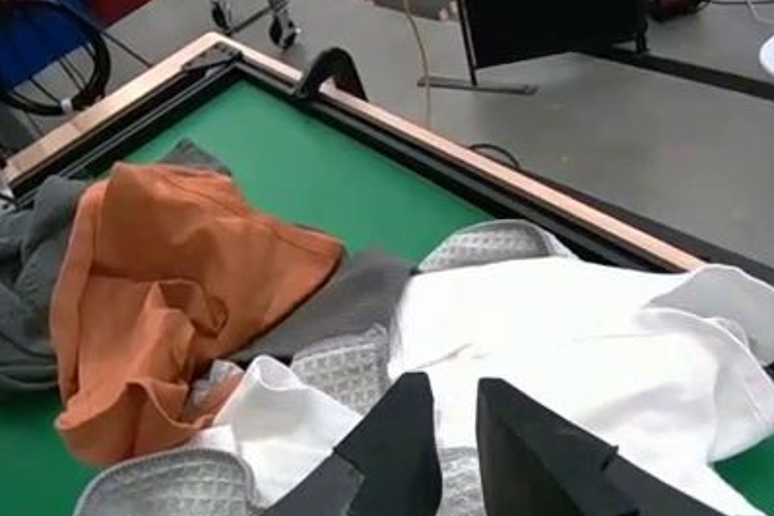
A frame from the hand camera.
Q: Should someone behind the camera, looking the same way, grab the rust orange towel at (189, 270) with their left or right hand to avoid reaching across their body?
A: Left
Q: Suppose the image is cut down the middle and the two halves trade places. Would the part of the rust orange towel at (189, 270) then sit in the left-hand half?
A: No
